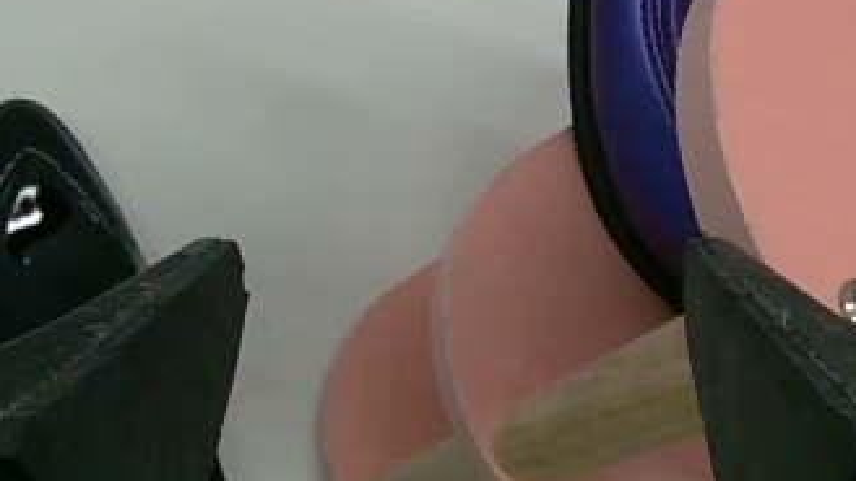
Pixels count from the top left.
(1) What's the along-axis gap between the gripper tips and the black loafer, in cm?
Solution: 17.4 centimeters.
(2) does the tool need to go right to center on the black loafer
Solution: No.
